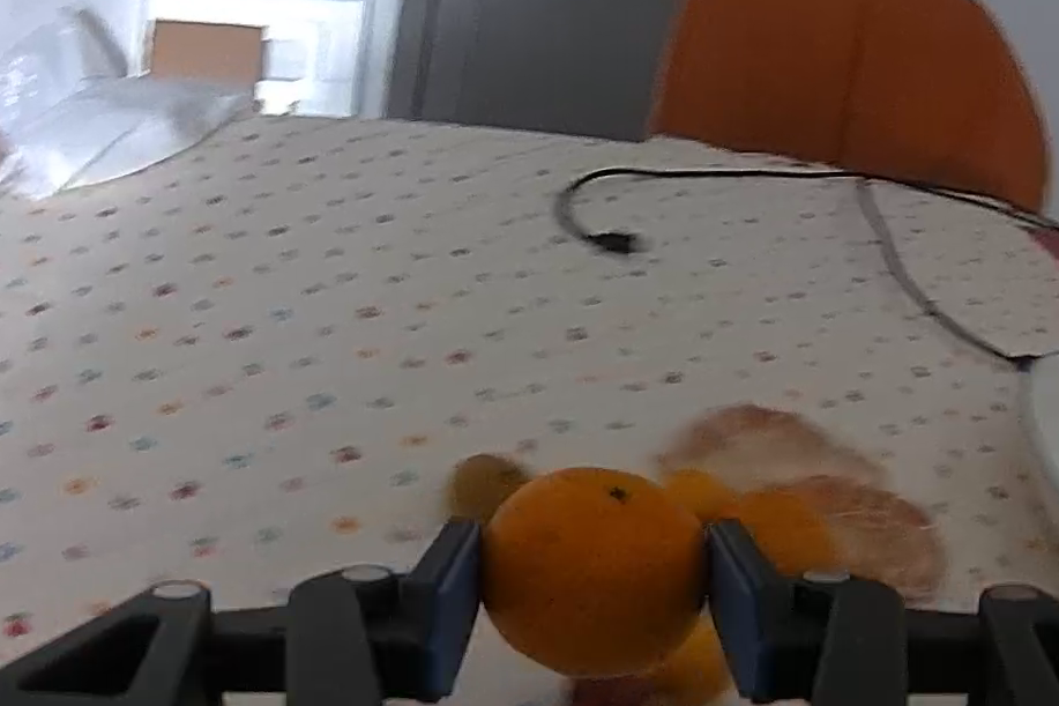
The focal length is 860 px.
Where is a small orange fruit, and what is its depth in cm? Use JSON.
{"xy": [594, 560], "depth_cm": 12.5}
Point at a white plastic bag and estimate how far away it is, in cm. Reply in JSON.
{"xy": [80, 112], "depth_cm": 37.1}
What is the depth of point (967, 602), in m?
0.278
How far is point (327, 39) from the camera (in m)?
1.578
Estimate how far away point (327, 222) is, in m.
0.402
